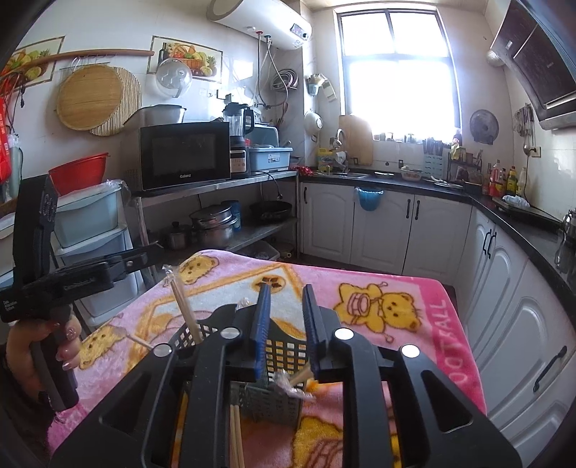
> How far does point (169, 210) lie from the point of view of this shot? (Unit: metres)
roughly 1.187 metres
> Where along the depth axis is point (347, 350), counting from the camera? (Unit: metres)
roughly 0.071 metres
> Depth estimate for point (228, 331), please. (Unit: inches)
roughly 3.1 inches
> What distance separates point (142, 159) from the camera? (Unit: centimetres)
roughly 69.0 centimetres
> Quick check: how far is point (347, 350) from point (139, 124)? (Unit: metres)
roughly 1.003 metres
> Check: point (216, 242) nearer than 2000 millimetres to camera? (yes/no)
yes
